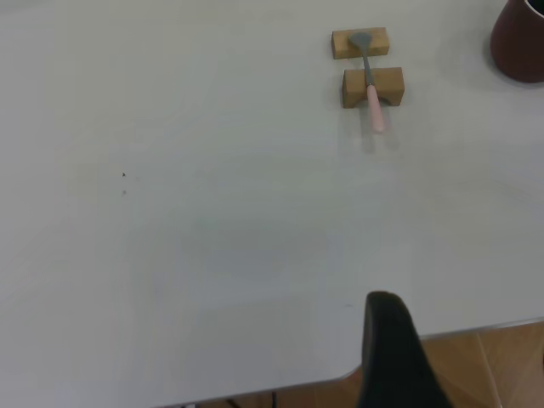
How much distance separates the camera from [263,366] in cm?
45.3

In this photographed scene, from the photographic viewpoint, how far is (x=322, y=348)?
1.505ft

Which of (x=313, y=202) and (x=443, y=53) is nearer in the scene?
(x=313, y=202)

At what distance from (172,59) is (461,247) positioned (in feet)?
1.261

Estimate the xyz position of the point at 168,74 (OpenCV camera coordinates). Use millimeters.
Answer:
(-126, -157, 605)

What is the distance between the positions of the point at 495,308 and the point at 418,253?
0.264 ft

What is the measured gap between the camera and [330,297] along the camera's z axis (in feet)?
1.570

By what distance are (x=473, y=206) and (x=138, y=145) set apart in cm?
35.2

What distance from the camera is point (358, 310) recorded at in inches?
18.58

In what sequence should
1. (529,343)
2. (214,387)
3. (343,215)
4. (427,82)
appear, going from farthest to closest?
1. (529,343)
2. (427,82)
3. (343,215)
4. (214,387)

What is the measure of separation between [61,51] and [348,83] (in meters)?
0.344

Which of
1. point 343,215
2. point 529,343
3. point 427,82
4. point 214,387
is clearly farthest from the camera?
point 529,343

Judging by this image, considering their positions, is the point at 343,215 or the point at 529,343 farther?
the point at 529,343

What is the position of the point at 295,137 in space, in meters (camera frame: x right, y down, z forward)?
(0.019, -0.079, 0.559)

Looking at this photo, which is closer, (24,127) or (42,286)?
(42,286)

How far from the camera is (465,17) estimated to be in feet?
2.060

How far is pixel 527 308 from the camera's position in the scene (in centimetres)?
46.8

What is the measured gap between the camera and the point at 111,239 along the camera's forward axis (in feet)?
1.683

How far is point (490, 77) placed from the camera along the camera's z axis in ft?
1.923

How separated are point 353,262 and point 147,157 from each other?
24.2cm

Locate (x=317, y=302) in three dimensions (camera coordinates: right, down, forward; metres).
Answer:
(0.036, 0.085, 0.477)

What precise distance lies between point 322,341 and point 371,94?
254 millimetres

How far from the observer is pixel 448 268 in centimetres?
48.7
